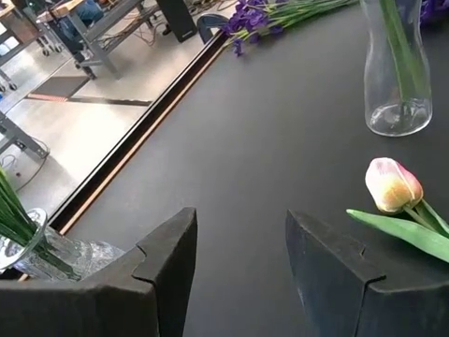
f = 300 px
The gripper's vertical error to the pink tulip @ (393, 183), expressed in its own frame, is 3.2cm down.
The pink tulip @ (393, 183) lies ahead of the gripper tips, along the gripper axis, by 11.6cm.
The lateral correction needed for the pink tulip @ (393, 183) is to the right.
